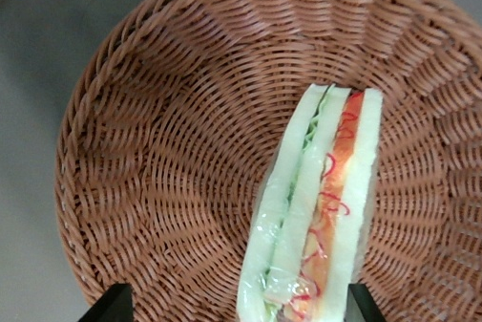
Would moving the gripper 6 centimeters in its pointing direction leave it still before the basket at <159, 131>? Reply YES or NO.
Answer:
YES.
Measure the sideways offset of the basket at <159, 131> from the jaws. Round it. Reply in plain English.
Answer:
Centering the tool tip on the basket at <159, 131> calls for a sideways translation of 7 centimeters left.
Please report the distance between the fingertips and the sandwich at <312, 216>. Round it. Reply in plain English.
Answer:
Straight-line range from the fingertips to the sandwich at <312, 216>: 5 centimeters.
